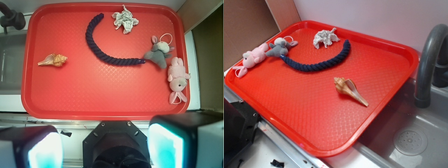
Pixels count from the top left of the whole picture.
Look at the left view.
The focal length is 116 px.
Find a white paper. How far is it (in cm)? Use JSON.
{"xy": [125, 20], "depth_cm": 30.2}
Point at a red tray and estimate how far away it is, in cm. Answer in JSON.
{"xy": [35, 105], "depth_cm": 28.6}
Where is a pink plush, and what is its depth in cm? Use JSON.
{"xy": [176, 82], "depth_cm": 27.3}
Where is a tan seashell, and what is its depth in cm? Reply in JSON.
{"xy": [53, 60], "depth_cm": 28.2}
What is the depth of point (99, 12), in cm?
31.3
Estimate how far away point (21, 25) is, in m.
0.30
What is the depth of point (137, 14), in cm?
31.4
